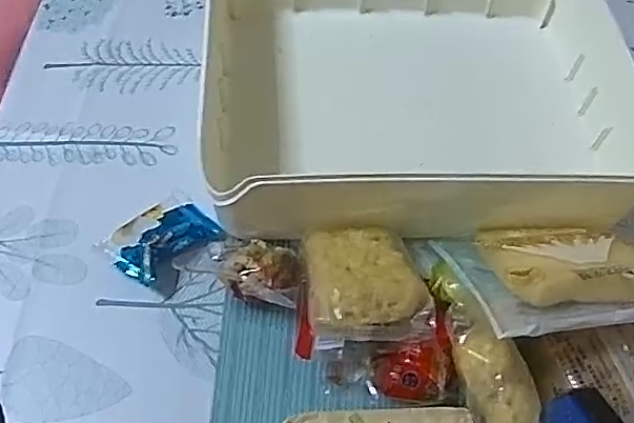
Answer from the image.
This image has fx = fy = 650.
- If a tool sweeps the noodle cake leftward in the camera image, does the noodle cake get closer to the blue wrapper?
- Yes.
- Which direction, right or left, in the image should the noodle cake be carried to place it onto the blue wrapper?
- Left.
